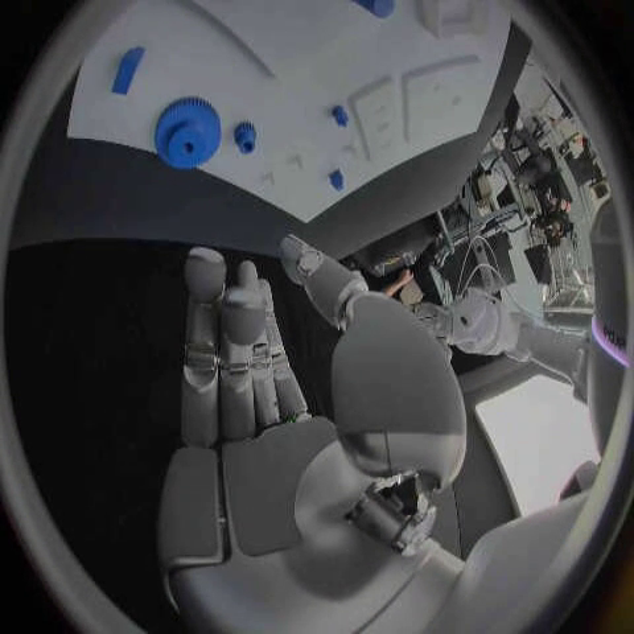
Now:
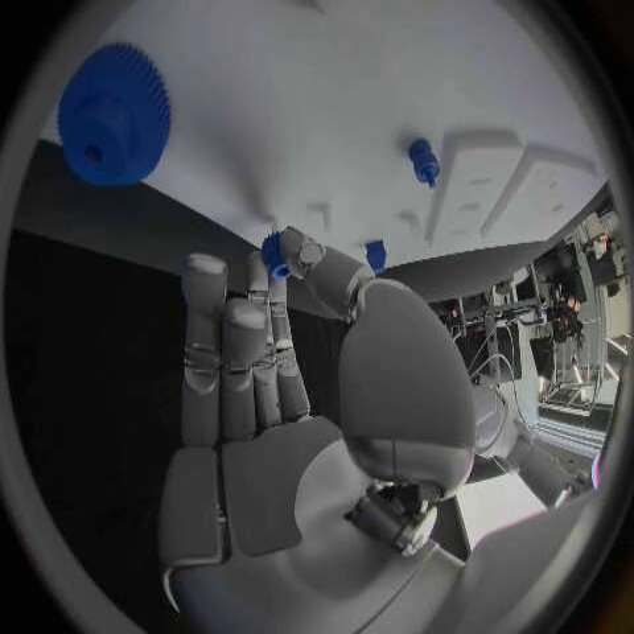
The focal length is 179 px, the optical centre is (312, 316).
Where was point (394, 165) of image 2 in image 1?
[327, 123]
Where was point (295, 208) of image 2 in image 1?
[281, 162]
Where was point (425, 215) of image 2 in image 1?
[359, 143]
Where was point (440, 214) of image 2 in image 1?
[366, 138]
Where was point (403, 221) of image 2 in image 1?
[346, 151]
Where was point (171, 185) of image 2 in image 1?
[211, 166]
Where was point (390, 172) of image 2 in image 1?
[326, 127]
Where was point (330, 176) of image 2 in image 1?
[296, 139]
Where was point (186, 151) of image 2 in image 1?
[224, 144]
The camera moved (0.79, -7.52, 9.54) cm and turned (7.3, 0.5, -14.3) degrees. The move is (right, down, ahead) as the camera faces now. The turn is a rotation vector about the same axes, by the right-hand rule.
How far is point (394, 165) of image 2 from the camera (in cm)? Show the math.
In image 1: (327, 123)
Lens distortion: too large to triangulate
Estimated depth ~ 8.6 cm
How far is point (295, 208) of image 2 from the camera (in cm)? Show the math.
In image 1: (281, 162)
Lens distortion: too large to triangulate
Estimated depth ~ 12.2 cm
